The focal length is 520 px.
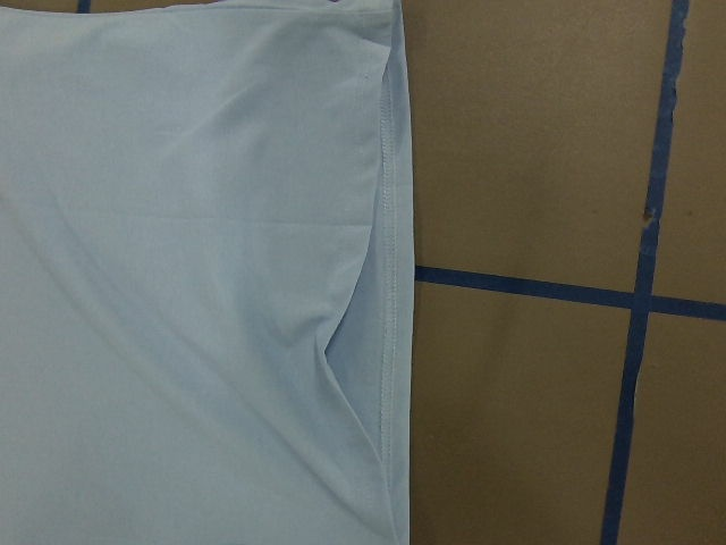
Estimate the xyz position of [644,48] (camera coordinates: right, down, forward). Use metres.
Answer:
(0.174, -0.138, 0.324)

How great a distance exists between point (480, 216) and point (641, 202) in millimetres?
97

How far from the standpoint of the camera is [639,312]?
1.043 ft

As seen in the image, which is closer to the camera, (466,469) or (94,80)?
(466,469)

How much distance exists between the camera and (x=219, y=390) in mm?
341

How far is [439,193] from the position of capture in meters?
0.34

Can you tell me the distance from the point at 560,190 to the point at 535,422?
145 mm

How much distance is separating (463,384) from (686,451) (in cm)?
13.6

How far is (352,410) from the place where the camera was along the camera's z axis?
0.33m

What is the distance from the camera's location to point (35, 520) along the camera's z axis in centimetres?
35.3

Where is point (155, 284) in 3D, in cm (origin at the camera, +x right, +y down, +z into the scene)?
(-13.9, 0.9, 35.0)

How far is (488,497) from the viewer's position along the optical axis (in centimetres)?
32.4

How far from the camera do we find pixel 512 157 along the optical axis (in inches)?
13.02

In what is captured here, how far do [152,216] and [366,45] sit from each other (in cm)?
18.2

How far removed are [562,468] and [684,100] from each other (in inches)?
9.32

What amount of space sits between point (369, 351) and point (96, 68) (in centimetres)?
27.1

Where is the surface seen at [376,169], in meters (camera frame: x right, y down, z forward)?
(0.008, -0.065, 0.339)

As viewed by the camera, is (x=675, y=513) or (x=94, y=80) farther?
(x=94, y=80)

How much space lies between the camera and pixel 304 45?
34.7cm

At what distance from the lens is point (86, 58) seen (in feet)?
1.20
